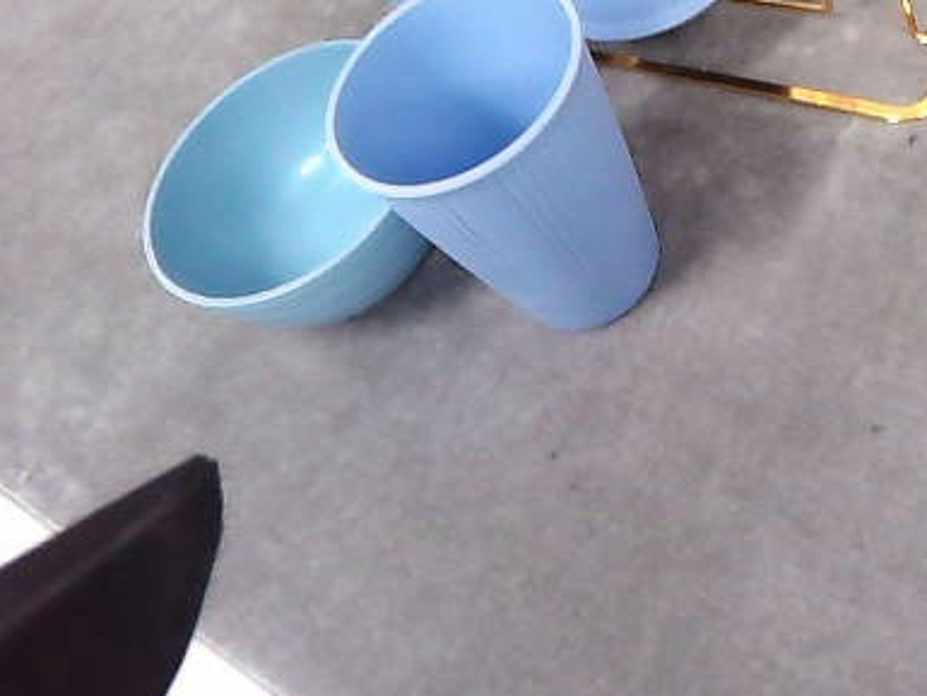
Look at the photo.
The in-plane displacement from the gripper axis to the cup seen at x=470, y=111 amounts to 40mm to the left and 23mm down.
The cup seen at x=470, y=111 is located 252mm from the end effector's fingertips.
